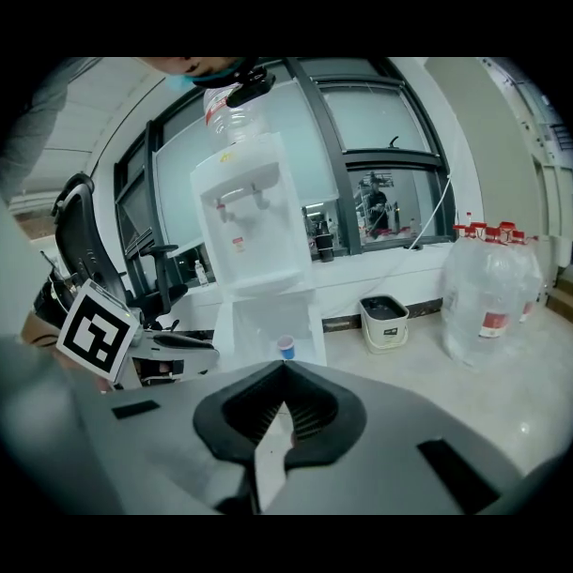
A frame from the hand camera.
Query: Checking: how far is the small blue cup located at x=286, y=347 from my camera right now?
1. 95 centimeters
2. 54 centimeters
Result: 2.
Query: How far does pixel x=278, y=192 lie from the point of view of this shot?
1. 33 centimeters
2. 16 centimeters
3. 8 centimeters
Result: 1.
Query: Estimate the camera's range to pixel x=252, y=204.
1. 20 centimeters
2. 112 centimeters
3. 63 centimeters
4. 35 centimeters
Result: 4.
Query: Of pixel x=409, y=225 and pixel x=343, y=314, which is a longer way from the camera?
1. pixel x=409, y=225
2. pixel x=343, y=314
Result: 1.
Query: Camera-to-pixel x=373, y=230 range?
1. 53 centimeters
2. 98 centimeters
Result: 2.
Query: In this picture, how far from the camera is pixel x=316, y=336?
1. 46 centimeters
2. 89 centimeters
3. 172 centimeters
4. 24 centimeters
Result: 1.
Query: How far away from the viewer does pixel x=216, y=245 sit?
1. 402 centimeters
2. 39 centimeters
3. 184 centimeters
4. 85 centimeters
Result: 2.
